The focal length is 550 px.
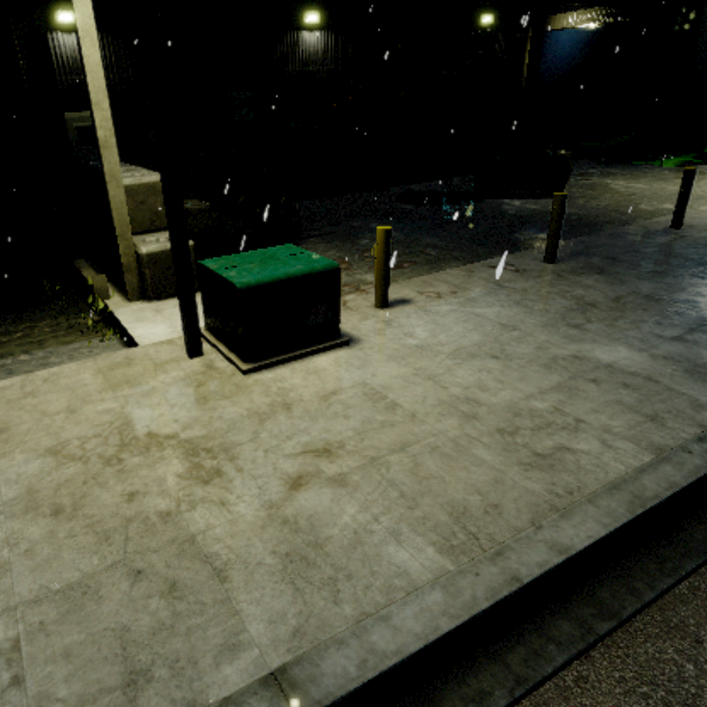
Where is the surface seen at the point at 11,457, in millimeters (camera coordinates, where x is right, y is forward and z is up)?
(-3249, 4776, -987)

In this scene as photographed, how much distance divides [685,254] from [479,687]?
31.7 ft

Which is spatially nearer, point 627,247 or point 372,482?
point 372,482

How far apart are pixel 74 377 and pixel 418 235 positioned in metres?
8.69

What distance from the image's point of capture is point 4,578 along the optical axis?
139 inches

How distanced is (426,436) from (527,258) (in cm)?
638

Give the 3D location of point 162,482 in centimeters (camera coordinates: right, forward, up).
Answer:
(-166, 452, -112)

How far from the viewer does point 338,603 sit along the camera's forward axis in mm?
3504

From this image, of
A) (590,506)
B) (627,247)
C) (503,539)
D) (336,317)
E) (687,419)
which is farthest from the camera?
(627,247)

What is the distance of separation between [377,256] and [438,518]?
4541 millimetres

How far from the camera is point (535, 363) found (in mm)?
6639

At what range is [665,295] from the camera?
867cm

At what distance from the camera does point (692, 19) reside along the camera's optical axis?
23.6 meters

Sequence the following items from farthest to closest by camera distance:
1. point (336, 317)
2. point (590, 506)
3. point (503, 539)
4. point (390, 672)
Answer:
point (336, 317)
point (590, 506)
point (503, 539)
point (390, 672)

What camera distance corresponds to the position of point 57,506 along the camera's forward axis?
420 cm

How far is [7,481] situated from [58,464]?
44cm

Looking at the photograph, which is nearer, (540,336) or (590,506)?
(590,506)

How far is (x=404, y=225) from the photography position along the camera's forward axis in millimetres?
13795

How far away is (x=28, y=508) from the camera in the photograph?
417 cm

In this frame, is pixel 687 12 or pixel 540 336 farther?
pixel 687 12

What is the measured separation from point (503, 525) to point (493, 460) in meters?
0.80

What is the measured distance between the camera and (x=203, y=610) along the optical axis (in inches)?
134

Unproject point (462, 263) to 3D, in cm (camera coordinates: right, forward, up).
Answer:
(201, 1082, 172)
